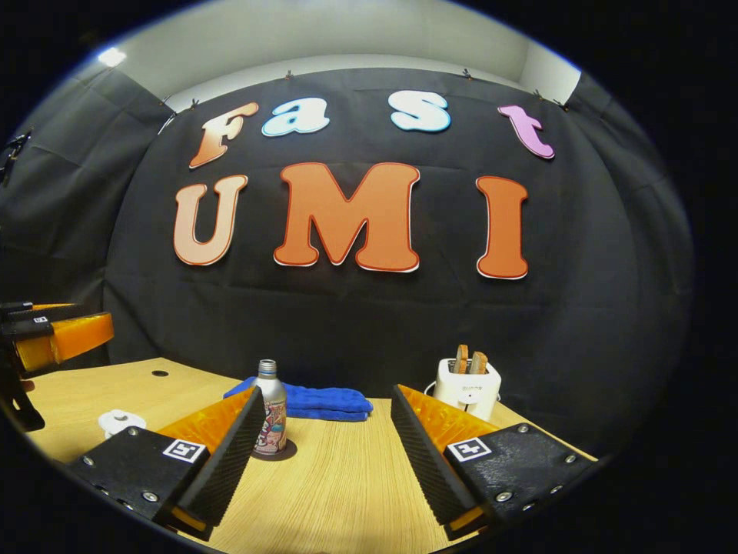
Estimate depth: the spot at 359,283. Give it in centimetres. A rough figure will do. 56
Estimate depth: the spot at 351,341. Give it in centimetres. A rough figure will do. 56
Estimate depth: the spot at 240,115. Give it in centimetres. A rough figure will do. 65
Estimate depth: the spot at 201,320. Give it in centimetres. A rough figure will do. 57
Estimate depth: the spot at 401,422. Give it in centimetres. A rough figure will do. 11
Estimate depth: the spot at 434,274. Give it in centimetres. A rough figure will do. 55
